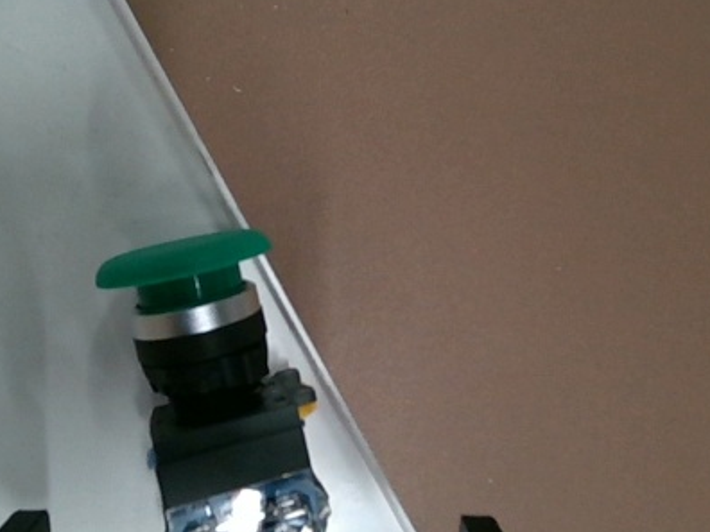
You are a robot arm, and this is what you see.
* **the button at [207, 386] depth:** 15.0 centimetres
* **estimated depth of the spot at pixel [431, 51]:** 26.2 centimetres
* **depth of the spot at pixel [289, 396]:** 16.0 centimetres
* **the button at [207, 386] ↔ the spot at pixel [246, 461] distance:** 1.9 centimetres
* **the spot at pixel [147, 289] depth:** 15.1 centimetres
